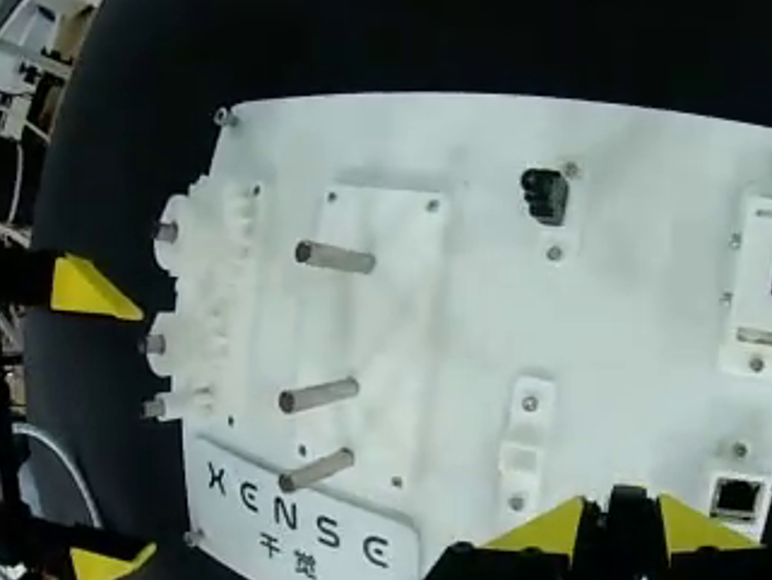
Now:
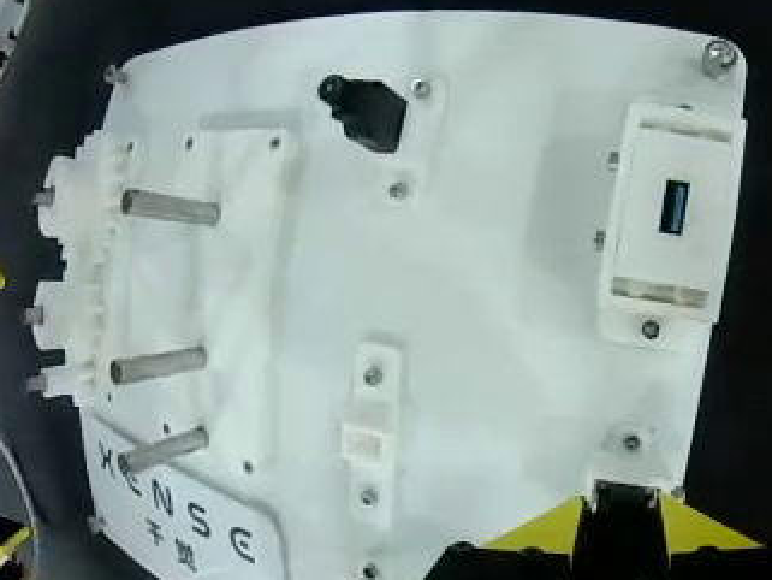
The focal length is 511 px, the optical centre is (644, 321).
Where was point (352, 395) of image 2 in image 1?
[508, 420]
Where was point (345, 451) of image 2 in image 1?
[501, 465]
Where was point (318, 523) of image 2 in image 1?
[462, 528]
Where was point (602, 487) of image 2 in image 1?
[724, 484]
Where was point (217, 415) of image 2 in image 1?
[364, 438]
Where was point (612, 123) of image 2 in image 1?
[726, 206]
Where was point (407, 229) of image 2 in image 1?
[563, 285]
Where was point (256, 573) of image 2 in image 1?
[388, 578]
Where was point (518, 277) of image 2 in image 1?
[657, 326]
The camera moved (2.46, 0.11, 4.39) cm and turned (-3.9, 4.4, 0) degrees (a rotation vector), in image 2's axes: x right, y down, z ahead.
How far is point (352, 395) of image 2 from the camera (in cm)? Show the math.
In image 1: (508, 420)
Lens distortion: too large to triangulate
Estimated depth ≈ 13.6 cm
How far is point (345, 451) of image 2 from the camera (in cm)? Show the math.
In image 1: (501, 465)
Lens distortion: too large to triangulate
Estimated depth ≈ 13.6 cm
